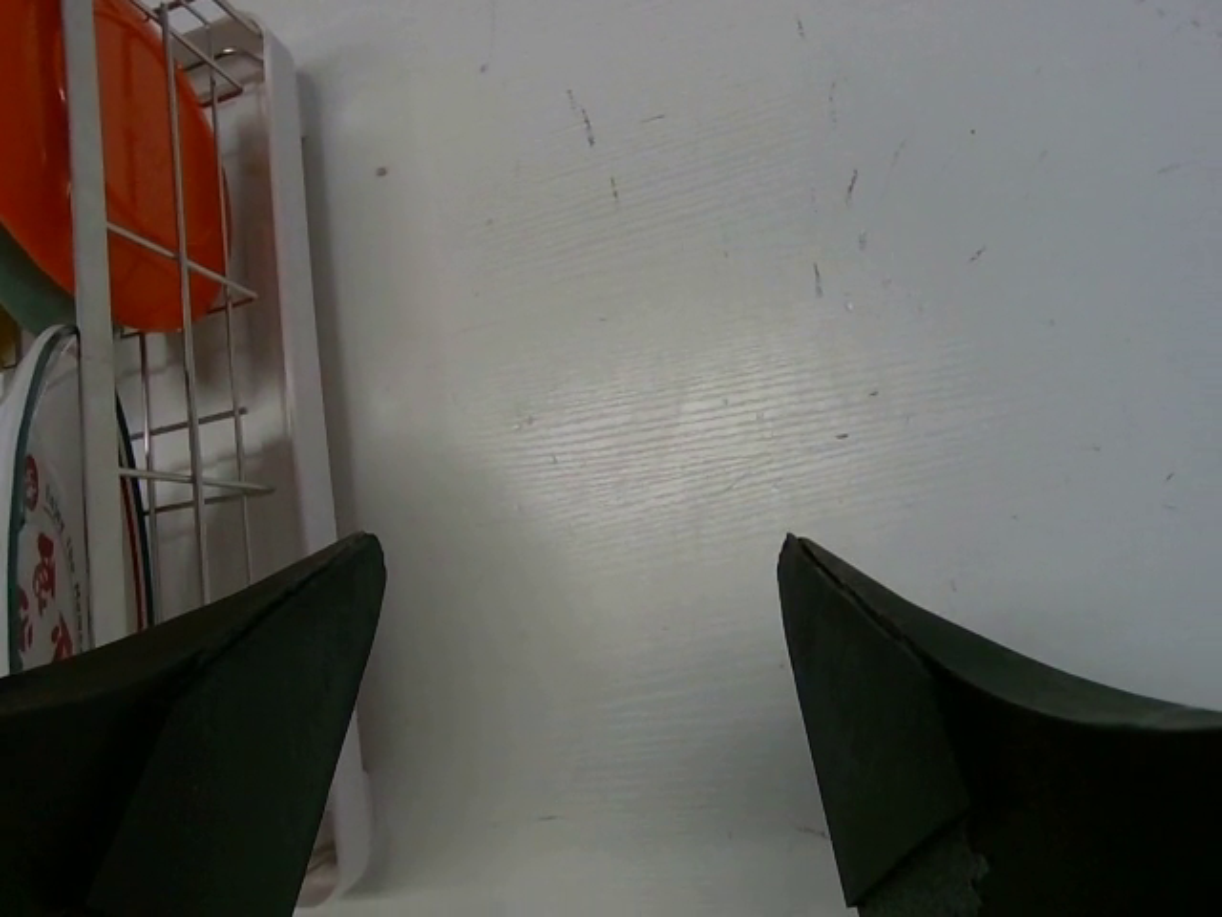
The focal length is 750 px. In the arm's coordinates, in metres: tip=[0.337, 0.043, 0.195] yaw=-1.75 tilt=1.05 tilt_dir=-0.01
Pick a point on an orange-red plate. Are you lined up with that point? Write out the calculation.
Orange-red plate: at (35, 182)
Spot straight below the gripper: (712, 567)
Error right in the picture ≈ -0.199 m
Error up in the picture ≈ 0.122 m
Picture right, in the arm's axes = (cos(yaw), sin(yaw)) = (cos(-1.75), sin(-1.75)) = (-0.178, -0.984)
Picture up, in the arm's axes = (-sin(yaw), cos(yaw)) = (0.984, -0.178)
Move = error right · picture right + error up · picture up = -0.199 · (-0.178, -0.984) + 0.122 · (0.984, -0.178) = (0.155, 0.174) m
Target = tip + move = (0.337, 0.043) + (0.155, 0.174) = (0.492, 0.217) m
Distance to move = √(0.155² + 0.174²) = 0.233 m
Lined up (within 0.02 m)? 0.233 ≥ 0.02, so no
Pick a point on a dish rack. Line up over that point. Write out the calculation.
Dish rack: at (270, 457)
Spot straight below the gripper: (712, 567)
Error right in the picture ≈ -0.218 m
Error up in the picture ≈ 0.053 m
Picture right, in the arm's axes = (cos(yaw), sin(yaw)) = (cos(-1.75), sin(-1.75)) = (-0.178, -0.984)
Picture up, in the arm's axes = (-sin(yaw), cos(yaw)) = (0.984, -0.178)
Move = error right · picture right + error up · picture up = -0.218 · (-0.178, -0.984) + 0.053 · (0.984, -0.178) = (0.091, 0.205) m
Target = tip + move = (0.337, 0.043) + (0.091, 0.205) = (0.428, 0.248) m
Distance to move = √(0.091² + 0.205²) = 0.224 m
Lined up before the move (within 0.02 m)? 0.224 ≥ 0.02, so no
